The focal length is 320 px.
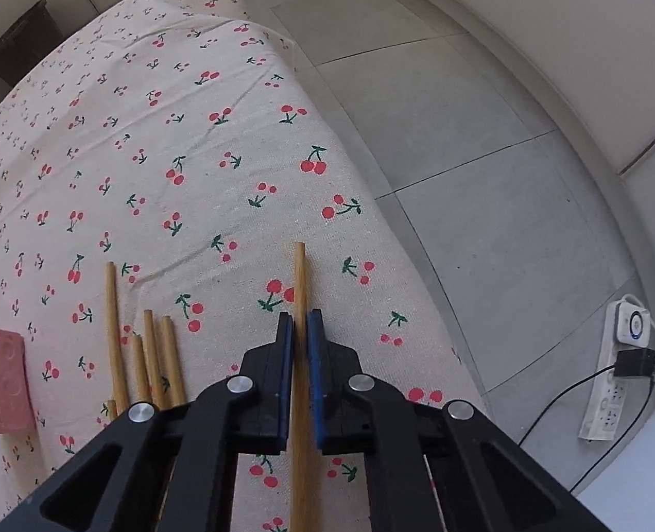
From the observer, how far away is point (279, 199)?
0.143 metres

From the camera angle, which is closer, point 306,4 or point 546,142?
point 546,142

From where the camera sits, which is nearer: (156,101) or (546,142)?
(156,101)

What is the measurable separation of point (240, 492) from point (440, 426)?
9.5cm

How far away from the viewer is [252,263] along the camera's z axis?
136mm

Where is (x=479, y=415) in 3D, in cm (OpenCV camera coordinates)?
(4.1, 4.0, 7.1)

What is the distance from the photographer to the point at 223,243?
0.140 m

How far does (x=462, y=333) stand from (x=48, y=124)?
1.640ft

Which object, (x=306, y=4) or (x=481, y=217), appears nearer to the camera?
(x=481, y=217)

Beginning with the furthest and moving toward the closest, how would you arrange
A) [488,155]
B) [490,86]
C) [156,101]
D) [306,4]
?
[306,4]
[490,86]
[488,155]
[156,101]

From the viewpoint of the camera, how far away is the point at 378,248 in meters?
0.134

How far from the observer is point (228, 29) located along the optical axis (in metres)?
0.191

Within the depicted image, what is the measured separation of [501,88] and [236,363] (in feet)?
2.060

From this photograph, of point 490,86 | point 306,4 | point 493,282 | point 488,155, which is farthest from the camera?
point 306,4

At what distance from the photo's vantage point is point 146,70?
0.182 meters

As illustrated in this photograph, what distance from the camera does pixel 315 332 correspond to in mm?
106

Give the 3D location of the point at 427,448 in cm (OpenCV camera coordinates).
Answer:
(2.7, 4.8, 7.1)

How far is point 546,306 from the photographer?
0.368 meters

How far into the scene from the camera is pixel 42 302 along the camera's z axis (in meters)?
0.139

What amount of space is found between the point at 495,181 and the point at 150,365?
47.8cm

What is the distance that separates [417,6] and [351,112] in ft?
1.372

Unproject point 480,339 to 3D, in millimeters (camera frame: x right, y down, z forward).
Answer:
(197, 95, 367)
